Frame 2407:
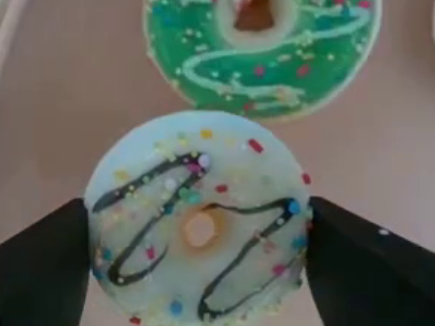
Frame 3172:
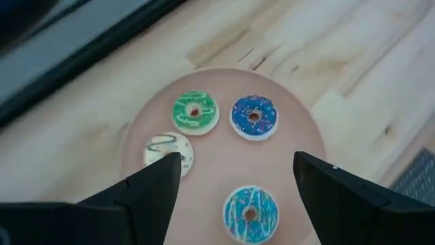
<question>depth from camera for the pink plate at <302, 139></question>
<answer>approx. 0.214 m</answer>
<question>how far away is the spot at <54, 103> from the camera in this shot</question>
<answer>approx. 0.256 m</answer>
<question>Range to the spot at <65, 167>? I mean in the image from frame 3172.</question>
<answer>approx. 0.228 m</answer>
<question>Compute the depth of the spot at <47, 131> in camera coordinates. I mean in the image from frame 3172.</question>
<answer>approx. 0.243 m</answer>
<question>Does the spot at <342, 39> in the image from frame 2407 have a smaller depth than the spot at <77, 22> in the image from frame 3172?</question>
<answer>yes</answer>
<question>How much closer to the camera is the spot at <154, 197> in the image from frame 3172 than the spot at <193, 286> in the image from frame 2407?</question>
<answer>0.025 m</answer>
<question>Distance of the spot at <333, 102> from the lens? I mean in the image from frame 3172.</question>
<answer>approx. 0.245 m</answer>
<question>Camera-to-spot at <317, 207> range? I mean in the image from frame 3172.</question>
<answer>approx. 0.085 m</answer>
